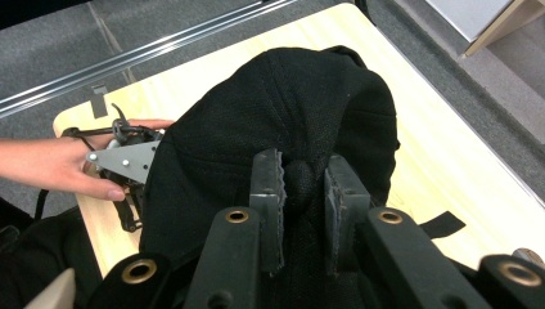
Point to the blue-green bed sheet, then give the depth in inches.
I don't see any blue-green bed sheet in this image.
Where in the image do you see the cap, and how far from the camera (in inches)?
<283, 110>, 4.5 inches
